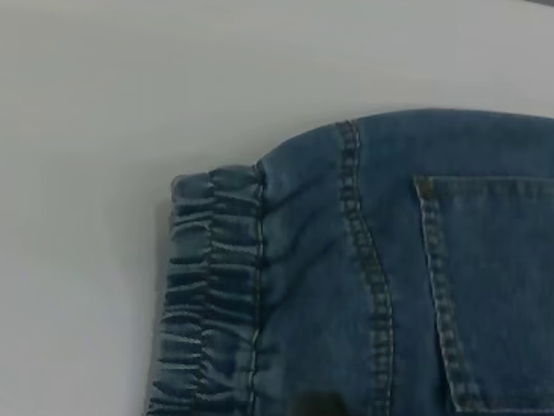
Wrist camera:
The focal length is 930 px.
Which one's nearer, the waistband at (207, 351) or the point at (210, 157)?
waistband at (207, 351)
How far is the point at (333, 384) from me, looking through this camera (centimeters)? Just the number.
38.4
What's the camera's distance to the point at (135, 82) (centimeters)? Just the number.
45.4
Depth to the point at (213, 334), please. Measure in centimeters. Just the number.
38.2
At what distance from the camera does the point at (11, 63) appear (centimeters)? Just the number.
43.9
